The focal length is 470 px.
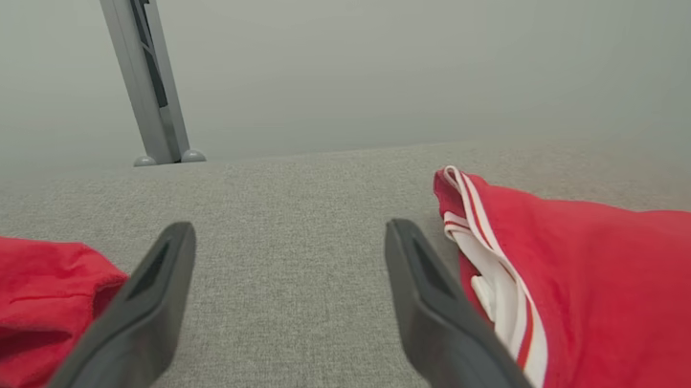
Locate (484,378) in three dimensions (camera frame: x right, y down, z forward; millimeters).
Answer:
(19, 26, 70)

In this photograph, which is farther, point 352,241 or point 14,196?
point 14,196

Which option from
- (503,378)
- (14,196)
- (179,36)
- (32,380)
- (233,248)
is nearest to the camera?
(503,378)

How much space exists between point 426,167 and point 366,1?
0.323 meters

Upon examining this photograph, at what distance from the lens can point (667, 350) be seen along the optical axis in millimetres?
219

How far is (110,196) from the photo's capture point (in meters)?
0.380

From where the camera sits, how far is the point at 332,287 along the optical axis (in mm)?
278

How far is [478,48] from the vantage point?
67.9 cm

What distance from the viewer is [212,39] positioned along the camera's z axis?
25.71 inches

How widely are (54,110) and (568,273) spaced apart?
0.725 metres

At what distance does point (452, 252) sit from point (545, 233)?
0.056 meters

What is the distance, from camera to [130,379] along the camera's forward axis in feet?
0.222

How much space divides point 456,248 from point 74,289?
0.718 feet

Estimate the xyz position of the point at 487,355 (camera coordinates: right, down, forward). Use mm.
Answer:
(21, 24, 73)

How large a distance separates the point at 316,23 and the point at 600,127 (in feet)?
1.466

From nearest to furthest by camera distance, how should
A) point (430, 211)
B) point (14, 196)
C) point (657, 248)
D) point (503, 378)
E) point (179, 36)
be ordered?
point (503, 378) → point (657, 248) → point (430, 211) → point (14, 196) → point (179, 36)

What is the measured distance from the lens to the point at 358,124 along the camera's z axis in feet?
2.409

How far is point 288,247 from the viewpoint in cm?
31.1

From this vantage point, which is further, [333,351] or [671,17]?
[671,17]

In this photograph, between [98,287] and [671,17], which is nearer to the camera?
[98,287]

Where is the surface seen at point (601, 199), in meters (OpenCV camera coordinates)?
(0.186, 0.004, 0.371)

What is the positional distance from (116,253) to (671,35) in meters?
0.744

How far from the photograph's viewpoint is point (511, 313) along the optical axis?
0.223 metres
